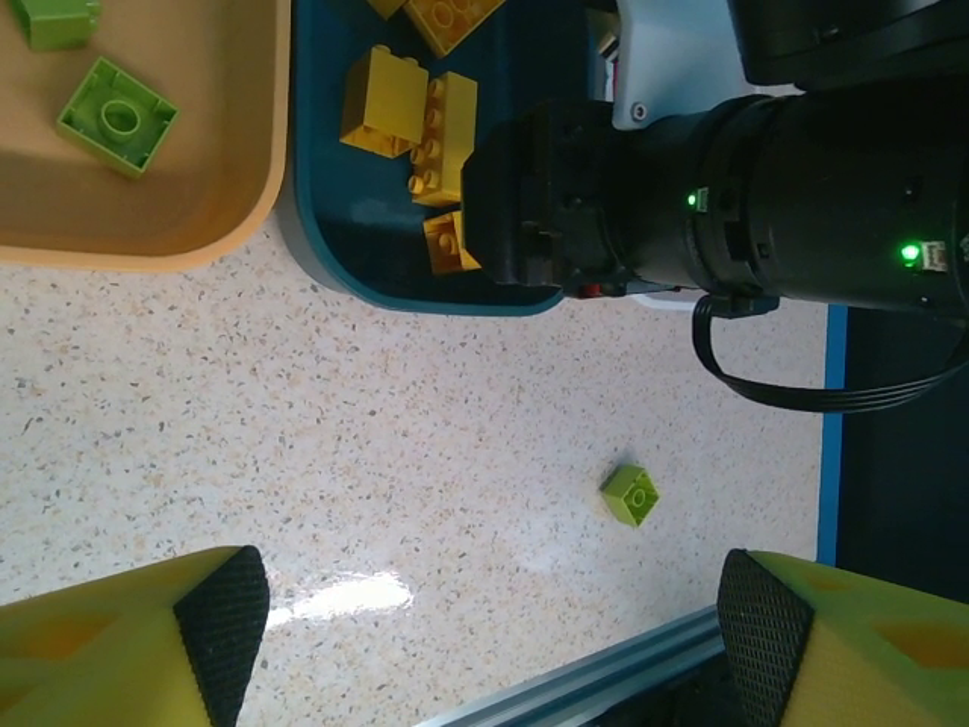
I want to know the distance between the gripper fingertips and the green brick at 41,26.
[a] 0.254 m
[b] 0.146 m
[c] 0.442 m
a
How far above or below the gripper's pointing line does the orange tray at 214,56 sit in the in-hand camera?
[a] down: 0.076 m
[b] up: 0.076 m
b
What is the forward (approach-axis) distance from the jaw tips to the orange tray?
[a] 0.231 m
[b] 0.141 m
a
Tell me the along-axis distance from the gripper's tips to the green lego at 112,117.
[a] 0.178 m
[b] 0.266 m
a
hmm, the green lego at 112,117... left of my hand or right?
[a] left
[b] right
a
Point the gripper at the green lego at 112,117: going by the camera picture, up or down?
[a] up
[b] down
a
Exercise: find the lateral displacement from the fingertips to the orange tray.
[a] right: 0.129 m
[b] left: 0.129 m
b
